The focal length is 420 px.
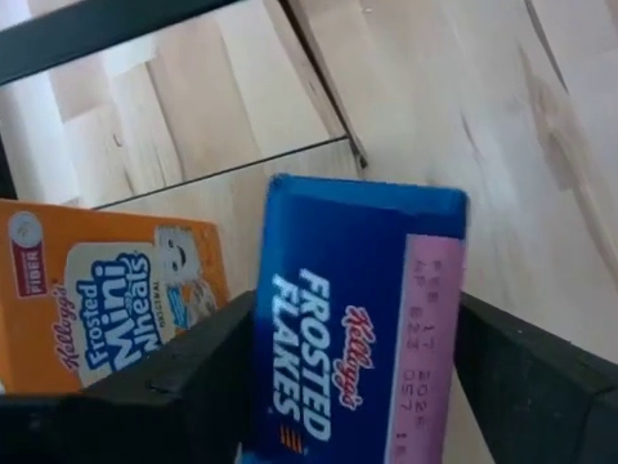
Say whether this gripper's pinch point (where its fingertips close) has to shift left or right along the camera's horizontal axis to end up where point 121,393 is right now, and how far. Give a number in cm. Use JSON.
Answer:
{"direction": "left", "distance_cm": 3.8}

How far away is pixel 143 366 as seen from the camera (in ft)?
0.22

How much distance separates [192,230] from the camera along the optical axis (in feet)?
0.64

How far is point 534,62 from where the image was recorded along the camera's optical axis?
0.747ft

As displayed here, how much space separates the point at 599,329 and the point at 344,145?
0.17 m

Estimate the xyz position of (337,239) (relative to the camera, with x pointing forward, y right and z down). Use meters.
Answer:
(0.077, 0.005, 0.001)

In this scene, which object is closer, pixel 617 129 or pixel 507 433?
pixel 507 433

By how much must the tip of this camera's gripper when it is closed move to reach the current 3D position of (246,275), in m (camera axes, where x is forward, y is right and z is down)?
(0.108, -0.045, 0.002)

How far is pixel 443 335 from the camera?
75 mm

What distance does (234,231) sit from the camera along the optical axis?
0.22m

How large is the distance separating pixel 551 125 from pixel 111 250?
226mm

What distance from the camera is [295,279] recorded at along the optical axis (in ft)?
0.26

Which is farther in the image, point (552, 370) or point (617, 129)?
point (617, 129)

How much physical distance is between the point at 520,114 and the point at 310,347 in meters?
0.21

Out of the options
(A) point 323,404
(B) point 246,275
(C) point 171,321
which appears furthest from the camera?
(B) point 246,275

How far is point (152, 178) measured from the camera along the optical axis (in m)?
0.28

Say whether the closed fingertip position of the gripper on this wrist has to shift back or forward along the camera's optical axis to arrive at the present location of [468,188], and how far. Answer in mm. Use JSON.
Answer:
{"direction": "forward", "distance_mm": 125}

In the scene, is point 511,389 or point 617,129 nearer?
point 511,389

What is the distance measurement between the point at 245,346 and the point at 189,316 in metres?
0.10

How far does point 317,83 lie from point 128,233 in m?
0.16

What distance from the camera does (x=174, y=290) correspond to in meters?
0.17

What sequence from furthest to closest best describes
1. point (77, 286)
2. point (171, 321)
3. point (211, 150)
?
point (211, 150) > point (171, 321) > point (77, 286)

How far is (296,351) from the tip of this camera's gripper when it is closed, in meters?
0.03

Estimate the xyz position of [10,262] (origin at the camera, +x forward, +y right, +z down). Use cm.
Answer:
(10.7, -7.6, 0.8)

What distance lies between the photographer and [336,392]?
0.08 metres

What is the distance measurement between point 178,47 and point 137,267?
7.34 inches

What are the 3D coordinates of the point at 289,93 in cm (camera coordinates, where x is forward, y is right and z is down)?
(26.0, -1.2, -8.6)
